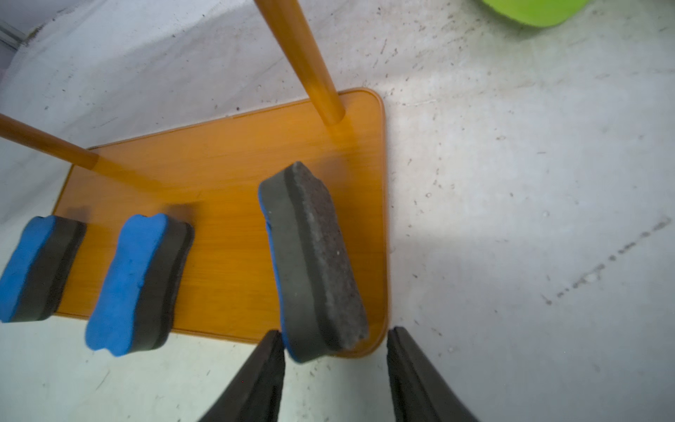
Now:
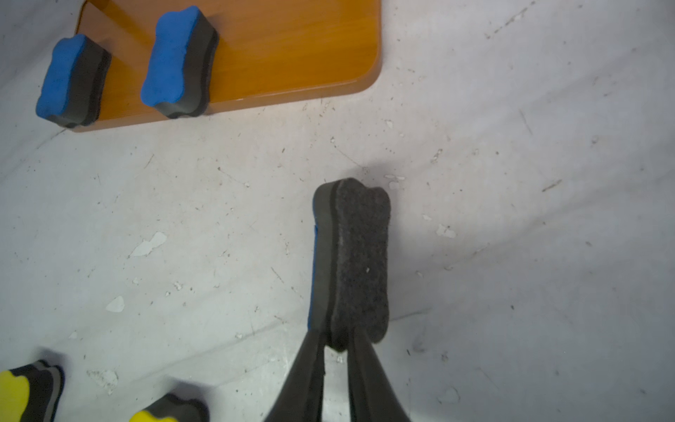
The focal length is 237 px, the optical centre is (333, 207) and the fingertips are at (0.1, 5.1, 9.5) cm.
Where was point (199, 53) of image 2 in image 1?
[163, 274]
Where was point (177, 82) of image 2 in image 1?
[125, 330]
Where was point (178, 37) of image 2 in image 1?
[138, 259]
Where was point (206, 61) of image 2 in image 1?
[174, 273]
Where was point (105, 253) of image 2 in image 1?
out of view
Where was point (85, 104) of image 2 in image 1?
[42, 299]
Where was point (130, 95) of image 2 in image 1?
[93, 288]
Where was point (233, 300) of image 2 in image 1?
out of view
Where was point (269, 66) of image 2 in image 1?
[245, 294]
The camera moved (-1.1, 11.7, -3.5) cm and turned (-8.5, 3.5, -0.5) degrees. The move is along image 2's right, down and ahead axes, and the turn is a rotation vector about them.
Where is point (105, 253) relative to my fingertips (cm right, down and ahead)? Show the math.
Same point in image 1: out of view, so can't triangulate
Estimated depth: about 19.2 cm
Right of the camera: about -18.5 cm
Down from the camera: about 3.5 cm
From the fingertips = (right, down, depth) - fingertips = (-18.5, 3.5, 19.2) - (0.1, 5.1, 9.5) = (-18.6, -1.6, 9.7) cm
Between the fingers? no
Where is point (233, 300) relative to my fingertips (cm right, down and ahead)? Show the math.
Same point in image 1: out of view, so can't triangulate
Estimated depth: about 15.3 cm
Right of the camera: about -6.5 cm
Down from the camera: about 5.6 cm
From the fingertips = (right, down, depth) - fingertips = (-6.5, 5.6, 15.3) - (0.1, 5.1, 9.5) = (-6.6, 0.5, 5.8) cm
Between the fingers? no
